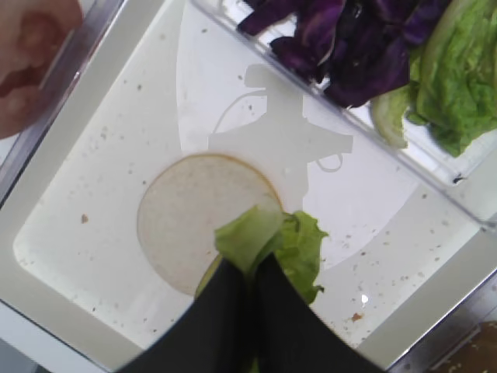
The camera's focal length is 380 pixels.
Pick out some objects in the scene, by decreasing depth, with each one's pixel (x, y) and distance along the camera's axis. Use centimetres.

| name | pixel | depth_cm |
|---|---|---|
| clear plastic container | [464, 339] | 24.8 |
| round beige bread slice | [179, 214] | 24.0 |
| white tray | [168, 84] | 23.2 |
| clear plastic container | [466, 180] | 23.1 |
| clear plastic container | [86, 22] | 20.8 |
| purple cabbage | [352, 15] | 20.3 |
| purple cabbage | [353, 55] | 19.8 |
| purple cabbage | [360, 81] | 19.7 |
| purple cabbage | [423, 20] | 19.4 |
| purple cabbage | [304, 53] | 18.9 |
| pink ham slice | [33, 33] | 17.9 |

